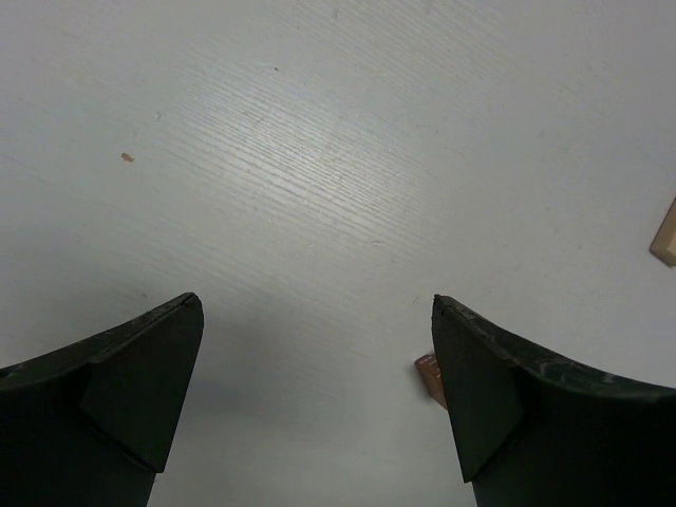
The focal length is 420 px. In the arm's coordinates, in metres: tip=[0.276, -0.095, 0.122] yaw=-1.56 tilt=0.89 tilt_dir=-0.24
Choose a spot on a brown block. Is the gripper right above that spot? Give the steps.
Brown block: pixel (662, 247)
Where the gripper would land: (271, 278)
Gap right in the picture ≈ 0.302 m
Gap up in the picture ≈ 0.018 m
Picture right, in the arm's axes = (cos(yaw), sin(yaw)) = (cos(-1.56), sin(-1.56)) = (0.011, -1.000)
Picture up, in the arm's axes = (-sin(yaw), cos(yaw)) = (1.000, 0.011)
Move = gap right × picture right + gap up × picture up = 0.302 × (0.011, -1.000) + 0.018 × (1.000, 0.011) = (0.021, -0.302) m
Goal = tip + move = (0.276, -0.095) + (0.021, -0.302) = (0.297, -0.397) m
Length of the move = √(0.021² + (-0.302)²) = 0.303 m
Lined up (within 0.02 m)? 0.303 ≥ 0.02, so no
